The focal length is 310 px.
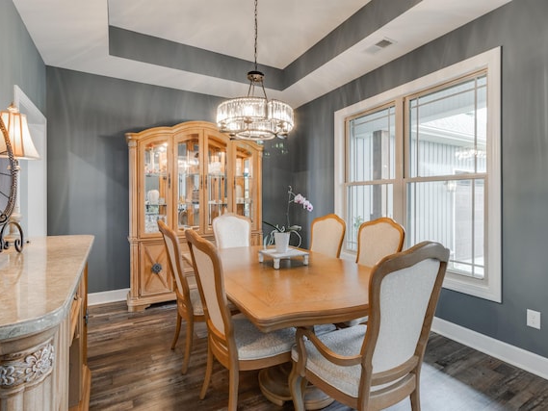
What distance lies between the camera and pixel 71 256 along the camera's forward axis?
144 centimetres

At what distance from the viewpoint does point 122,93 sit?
3735mm

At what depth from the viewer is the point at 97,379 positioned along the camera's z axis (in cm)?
208

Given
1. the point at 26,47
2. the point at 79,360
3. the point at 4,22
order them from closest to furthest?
the point at 79,360
the point at 4,22
the point at 26,47

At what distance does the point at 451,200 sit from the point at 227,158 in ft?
8.34

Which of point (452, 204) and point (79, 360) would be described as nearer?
point (79, 360)

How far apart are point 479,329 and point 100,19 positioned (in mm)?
4021

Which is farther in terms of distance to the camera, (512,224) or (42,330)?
(512,224)

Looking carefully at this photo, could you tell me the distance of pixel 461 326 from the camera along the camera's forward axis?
103 inches

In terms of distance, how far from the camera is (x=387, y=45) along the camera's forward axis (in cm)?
291

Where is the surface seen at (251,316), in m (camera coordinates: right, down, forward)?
(-0.10, 0.48, 1.33)

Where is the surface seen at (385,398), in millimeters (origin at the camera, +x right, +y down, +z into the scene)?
(477, 823, 1320)

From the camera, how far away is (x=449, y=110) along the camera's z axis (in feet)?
9.35

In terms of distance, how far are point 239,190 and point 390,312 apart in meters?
3.09

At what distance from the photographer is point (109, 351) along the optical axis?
2.46 meters

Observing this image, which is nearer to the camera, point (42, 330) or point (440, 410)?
point (42, 330)

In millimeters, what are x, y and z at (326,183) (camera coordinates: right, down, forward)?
(724, -304, 4225)

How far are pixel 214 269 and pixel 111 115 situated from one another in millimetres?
3097

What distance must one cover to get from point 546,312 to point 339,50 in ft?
9.13

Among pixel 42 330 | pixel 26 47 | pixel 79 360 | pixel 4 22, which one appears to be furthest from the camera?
pixel 26 47

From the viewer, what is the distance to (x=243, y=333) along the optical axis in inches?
67.7

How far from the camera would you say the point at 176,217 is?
3.62m

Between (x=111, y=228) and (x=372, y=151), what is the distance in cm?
325
